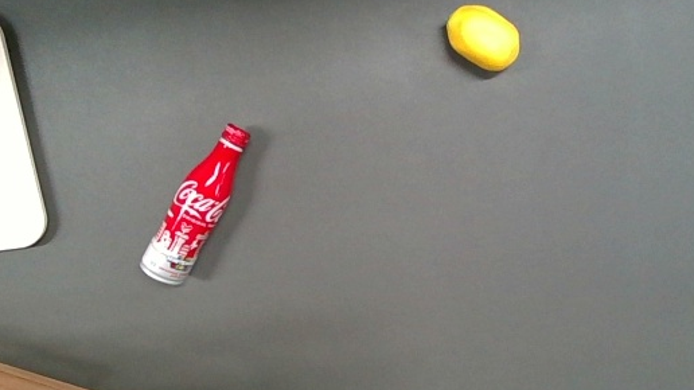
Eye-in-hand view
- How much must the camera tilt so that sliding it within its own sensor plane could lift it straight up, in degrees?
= 84
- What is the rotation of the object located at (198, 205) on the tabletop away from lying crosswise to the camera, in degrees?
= 60
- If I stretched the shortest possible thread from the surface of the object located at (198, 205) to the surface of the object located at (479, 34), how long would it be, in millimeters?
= 238
